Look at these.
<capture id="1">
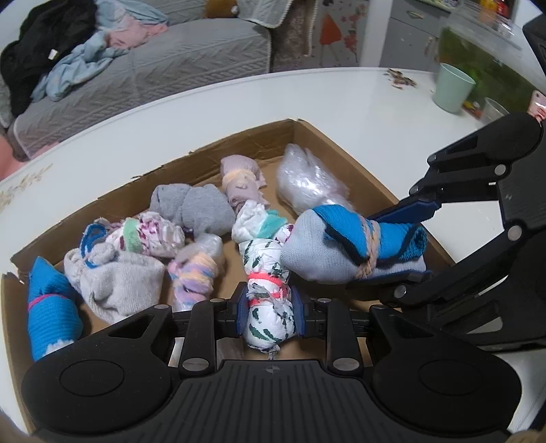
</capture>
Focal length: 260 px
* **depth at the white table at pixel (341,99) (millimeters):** 325
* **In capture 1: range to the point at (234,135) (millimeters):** 200
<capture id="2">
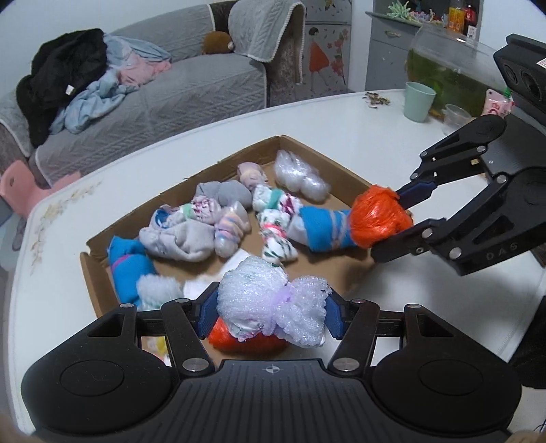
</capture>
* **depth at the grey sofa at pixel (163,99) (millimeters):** 859
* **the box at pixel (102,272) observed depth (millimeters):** 237
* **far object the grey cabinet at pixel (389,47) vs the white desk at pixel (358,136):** grey cabinet
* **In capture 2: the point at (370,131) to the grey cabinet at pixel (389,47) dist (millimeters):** 1054
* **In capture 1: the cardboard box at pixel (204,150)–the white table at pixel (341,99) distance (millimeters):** 241
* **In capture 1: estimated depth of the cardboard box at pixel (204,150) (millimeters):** 191
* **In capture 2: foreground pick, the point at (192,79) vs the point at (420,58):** point at (420,58)
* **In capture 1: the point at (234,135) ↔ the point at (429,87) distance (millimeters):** 466
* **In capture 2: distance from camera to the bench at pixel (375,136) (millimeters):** 423
